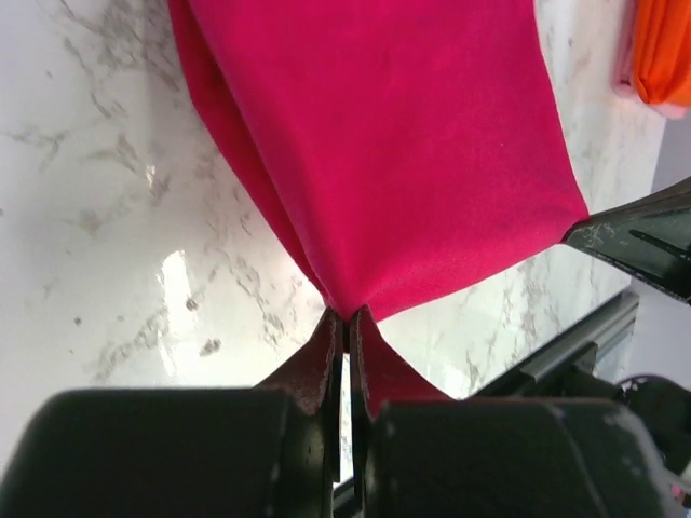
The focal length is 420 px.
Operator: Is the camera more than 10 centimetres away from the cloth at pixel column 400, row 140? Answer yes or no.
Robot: yes
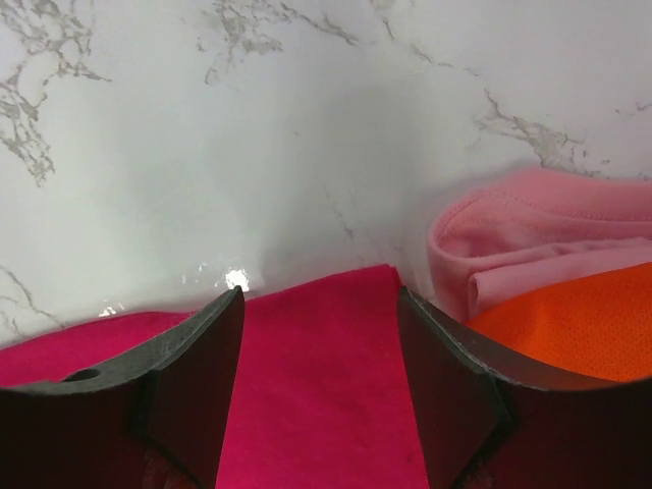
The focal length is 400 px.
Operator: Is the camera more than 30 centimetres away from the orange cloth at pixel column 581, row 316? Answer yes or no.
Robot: no
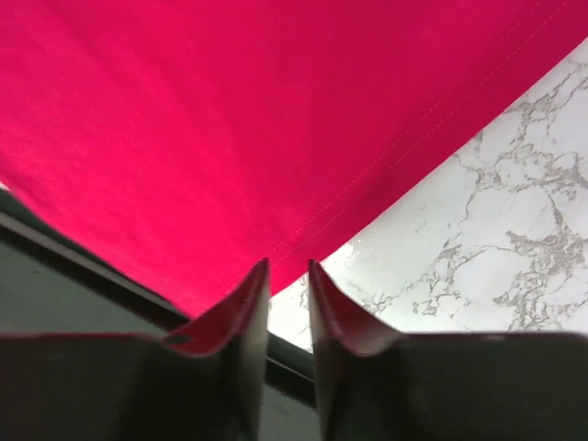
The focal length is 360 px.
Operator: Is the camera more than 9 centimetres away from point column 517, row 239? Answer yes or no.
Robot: yes
